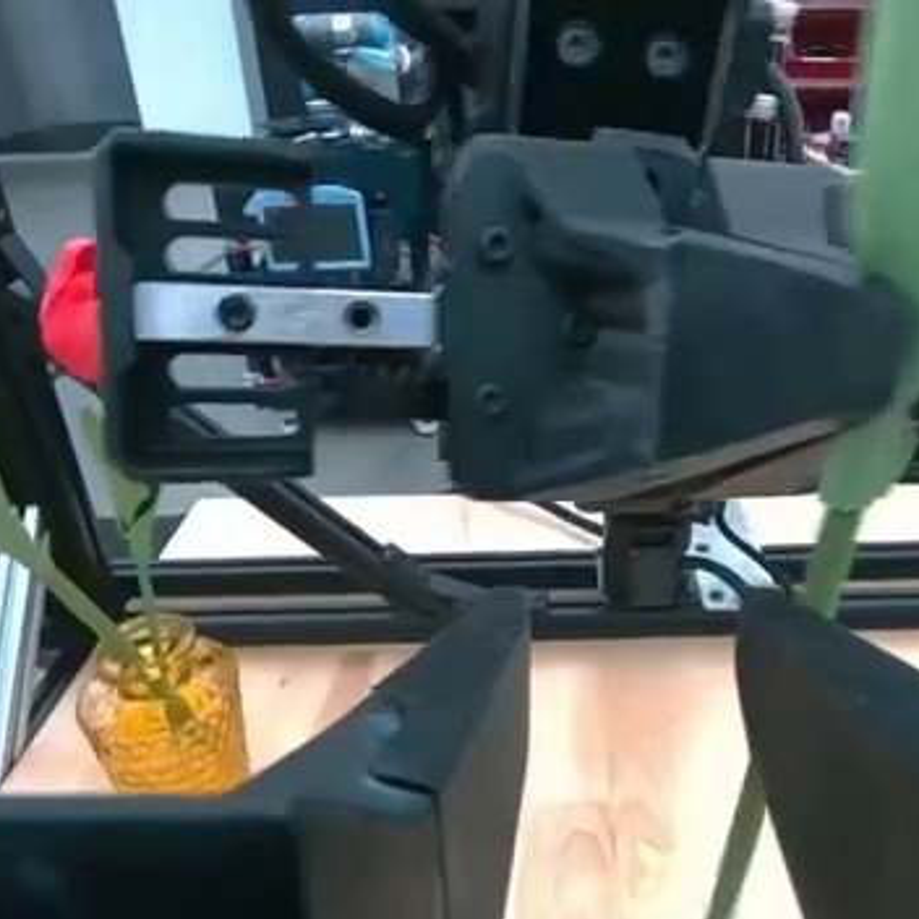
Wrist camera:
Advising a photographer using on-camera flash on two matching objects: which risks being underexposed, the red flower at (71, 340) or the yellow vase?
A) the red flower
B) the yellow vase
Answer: B
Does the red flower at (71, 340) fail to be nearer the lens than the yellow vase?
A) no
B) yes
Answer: A
